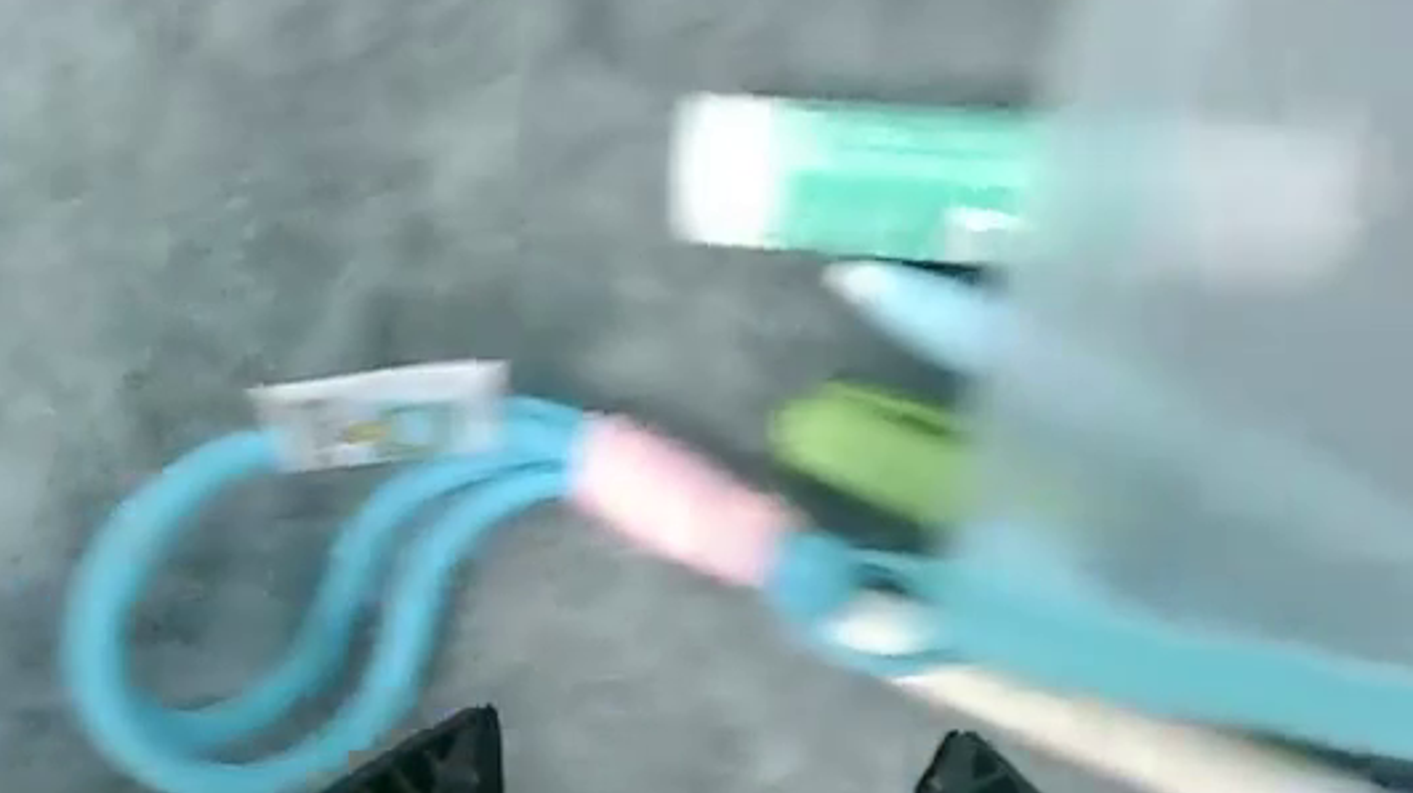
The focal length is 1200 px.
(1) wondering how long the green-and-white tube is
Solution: ~0.050 m
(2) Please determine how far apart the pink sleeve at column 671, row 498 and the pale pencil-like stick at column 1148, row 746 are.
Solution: ~0.076 m
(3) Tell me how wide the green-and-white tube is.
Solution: ~0.021 m
